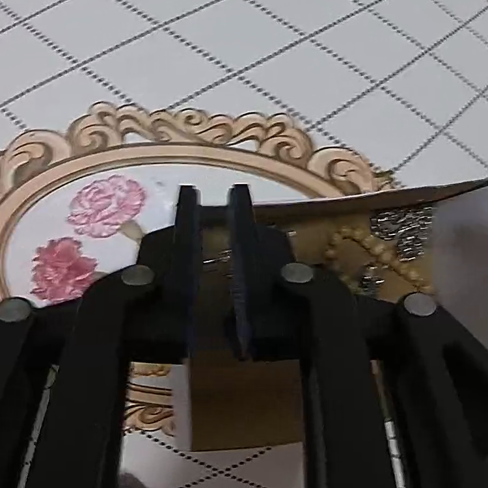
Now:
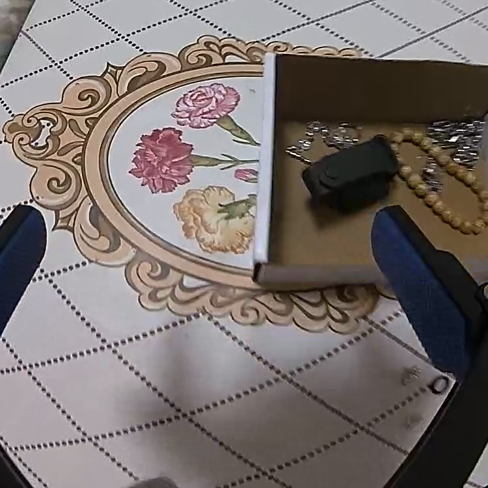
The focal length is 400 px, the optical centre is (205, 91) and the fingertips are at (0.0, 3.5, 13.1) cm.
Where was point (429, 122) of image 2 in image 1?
[374, 212]
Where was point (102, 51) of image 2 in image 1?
out of view
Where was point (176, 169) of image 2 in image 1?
[81, 289]
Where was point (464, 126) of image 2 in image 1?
[412, 213]
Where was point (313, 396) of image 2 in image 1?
[249, 483]
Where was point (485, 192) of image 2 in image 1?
[429, 286]
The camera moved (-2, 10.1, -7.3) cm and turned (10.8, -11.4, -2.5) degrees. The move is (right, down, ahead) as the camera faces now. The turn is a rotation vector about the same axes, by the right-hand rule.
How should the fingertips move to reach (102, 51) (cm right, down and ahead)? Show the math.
Same point in image 1: out of view, so can't triangulate
Estimated depth: about 33.2 cm
Right of the camera: about -8.8 cm
Down from the camera: about -3.4 cm
From the fingertips = (right, down, depth) - fingertips = (-8.8, -3.4, 33.2) - (0.0, 3.5, 13.1) = (-8.8, -6.9, 20.1) cm
Between the fingers? no
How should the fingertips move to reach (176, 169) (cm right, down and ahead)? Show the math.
Same point in image 1: (81, 289)
Lens distortion: too large to triangulate
Estimated depth: about 26.8 cm
Right of the camera = (x - centre x) * depth / focal length = (176 - 205) * 26.8 / 400 = -1.9 cm
Down from the camera = (y - centre y) * depth / focal length = (169 - 91) * 26.8 / 400 = 5.2 cm
From the fingertips = (right, down, depth) - fingertips = (-1.9, 5.2, 26.8) - (0.0, 3.5, 13.1) = (-1.9, 1.7, 13.7) cm
Between the fingers? no
